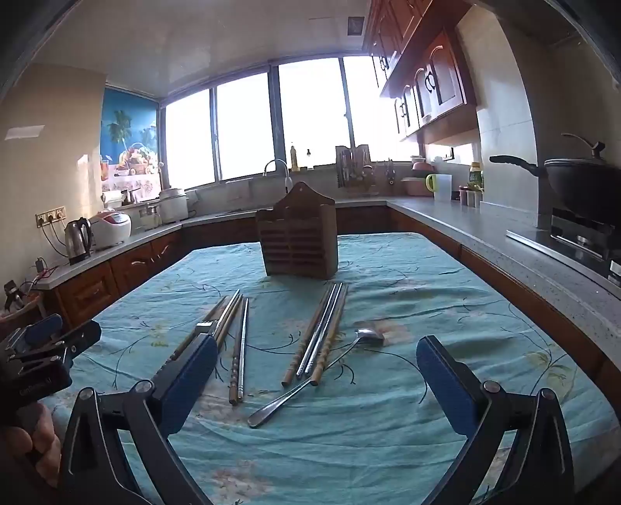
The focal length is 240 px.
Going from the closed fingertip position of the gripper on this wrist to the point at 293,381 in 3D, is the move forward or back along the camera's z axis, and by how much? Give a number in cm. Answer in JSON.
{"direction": "forward", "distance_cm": 8.0}

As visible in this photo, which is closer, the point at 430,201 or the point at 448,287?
the point at 448,287

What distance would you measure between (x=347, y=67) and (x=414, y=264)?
223.3 cm

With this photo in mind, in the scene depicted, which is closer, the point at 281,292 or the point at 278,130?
the point at 281,292

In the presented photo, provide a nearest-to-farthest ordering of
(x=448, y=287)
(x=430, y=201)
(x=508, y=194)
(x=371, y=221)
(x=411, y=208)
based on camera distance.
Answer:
(x=448, y=287)
(x=508, y=194)
(x=411, y=208)
(x=430, y=201)
(x=371, y=221)

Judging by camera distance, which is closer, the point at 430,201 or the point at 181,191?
the point at 430,201

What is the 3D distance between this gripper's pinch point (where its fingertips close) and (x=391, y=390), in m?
0.112

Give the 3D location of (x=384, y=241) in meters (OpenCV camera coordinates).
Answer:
(0.194, -0.070, 0.655)

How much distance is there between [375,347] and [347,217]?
1245mm

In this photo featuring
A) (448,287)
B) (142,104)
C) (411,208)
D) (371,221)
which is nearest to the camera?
(448,287)

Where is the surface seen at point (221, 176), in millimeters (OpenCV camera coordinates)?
(-929, -887, 2114)

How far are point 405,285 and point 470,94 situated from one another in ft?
2.958

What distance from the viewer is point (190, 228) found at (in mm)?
1524

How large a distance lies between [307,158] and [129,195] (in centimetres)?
158.4

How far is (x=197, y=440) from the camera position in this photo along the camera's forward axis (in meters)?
0.139

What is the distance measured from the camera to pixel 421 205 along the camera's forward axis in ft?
3.423

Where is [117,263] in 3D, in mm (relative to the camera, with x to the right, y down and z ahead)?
(-1034, -16, 927)

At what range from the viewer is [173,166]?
2.088 metres

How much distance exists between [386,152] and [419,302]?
1.966m

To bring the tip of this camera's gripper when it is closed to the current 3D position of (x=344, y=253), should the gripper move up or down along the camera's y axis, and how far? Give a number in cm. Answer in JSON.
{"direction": "up", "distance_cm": 6.8}

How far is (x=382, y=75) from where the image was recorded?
1.322 meters

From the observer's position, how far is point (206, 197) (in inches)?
78.31

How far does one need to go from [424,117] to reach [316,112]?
1112 mm

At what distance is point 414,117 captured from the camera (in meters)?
1.268

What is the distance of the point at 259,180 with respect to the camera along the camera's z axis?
1.903m

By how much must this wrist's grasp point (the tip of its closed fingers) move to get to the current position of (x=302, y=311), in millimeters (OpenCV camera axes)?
(-19, 28, 211)

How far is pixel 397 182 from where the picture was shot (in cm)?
167.4
